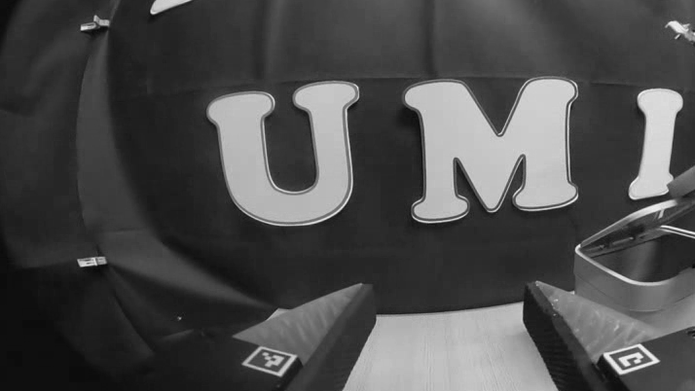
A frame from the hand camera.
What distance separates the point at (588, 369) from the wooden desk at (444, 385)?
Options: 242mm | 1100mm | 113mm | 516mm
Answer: 516mm
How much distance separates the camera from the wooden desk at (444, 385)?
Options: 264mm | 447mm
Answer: 447mm
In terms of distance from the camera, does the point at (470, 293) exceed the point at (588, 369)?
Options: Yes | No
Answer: Yes
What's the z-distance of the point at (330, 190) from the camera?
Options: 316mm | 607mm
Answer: 607mm
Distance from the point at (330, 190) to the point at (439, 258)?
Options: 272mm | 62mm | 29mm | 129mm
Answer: 272mm
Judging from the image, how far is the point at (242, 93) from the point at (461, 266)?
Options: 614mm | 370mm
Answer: 614mm
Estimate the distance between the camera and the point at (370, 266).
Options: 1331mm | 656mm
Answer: 656mm
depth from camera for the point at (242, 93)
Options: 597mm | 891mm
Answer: 597mm
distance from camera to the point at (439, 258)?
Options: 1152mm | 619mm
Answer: 619mm
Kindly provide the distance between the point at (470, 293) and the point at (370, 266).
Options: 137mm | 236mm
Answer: 236mm
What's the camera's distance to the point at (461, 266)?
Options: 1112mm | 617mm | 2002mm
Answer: 617mm
